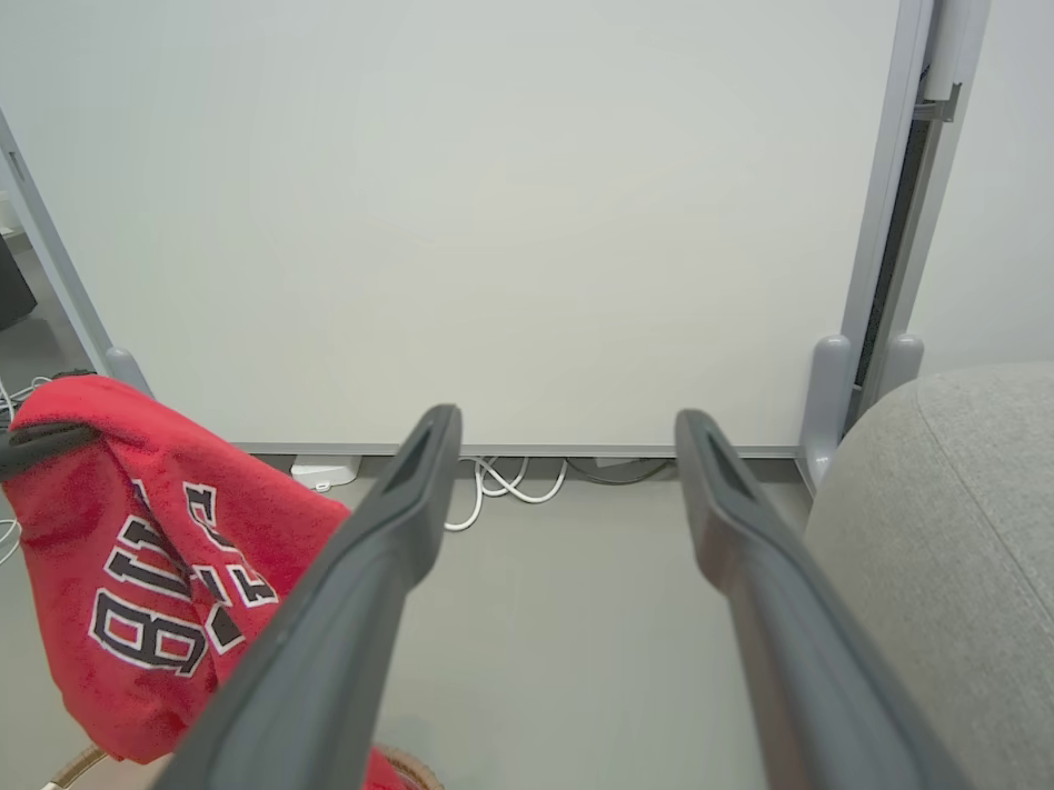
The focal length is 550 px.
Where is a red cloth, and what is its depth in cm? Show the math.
Position in the image: (173, 531)
Opposite edges: (45, 649), (206, 431)
Size in pixels = sqrt((206 - 45)^2 + (649 - 431)^2) = 271 px
Real size ≈ 11.9 cm
Distance from the camera = focal length * real size / size in pixels = 550 * 11.9 / 271 = 24.2 cm
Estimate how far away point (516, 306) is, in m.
0.66
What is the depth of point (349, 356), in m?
0.72
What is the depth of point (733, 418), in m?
0.71
